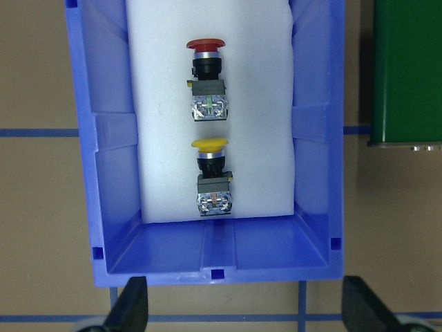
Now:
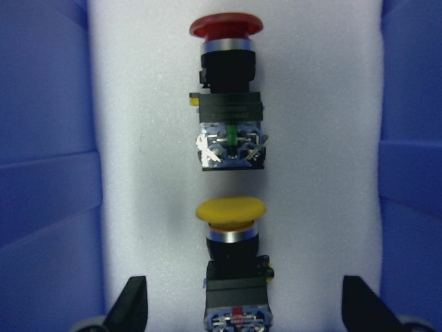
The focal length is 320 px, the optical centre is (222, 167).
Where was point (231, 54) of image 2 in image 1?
[208, 60]
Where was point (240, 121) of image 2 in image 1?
[213, 95]
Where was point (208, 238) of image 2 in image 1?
[198, 158]
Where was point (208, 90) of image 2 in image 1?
[196, 78]
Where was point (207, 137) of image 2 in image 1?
[196, 103]
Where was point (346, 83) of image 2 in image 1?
[273, 74]
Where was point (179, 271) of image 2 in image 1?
[182, 181]
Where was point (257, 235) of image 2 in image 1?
[224, 156]
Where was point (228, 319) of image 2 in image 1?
[209, 200]
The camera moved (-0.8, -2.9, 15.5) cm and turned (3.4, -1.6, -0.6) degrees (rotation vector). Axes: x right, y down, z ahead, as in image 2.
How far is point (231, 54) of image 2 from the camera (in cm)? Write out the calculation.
Match in image 1: (208, 60)
Lens distortion: small
Without the rotation = (208, 60) rotated by (-3.4, 1.6, 0.6) degrees = (218, 81)
Shift in y = 81 - 54 = 27 px
Pixels from centre = 81 - 167 = -86 px
Depth = (focal length * move down - pixels from centre * move ahead) / shift = (320 * (-2.9) - (-86) * 15.5) / 27 = (-928 - (-1333)) / 27 = 405 / 27 = 15.0 cm
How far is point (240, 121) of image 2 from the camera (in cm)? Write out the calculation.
Match in image 1: (213, 95)
Lens distortion: small
Without the rotation = (213, 95) rotated by (-3.4, 1.6, 0.6) degrees = (223, 115)
Shift in x = 223 - 240 = -17 px
Pixels from centre = 223 - 222 = 1 px
Depth = (focal length * move right - pixels from centre * move ahead) / shift = (320 * (-0.8) - 1 * 15.5) / (-17) = (-256 - 15.5) / (-17) = -271.5 / (-17) = 16.0 cm
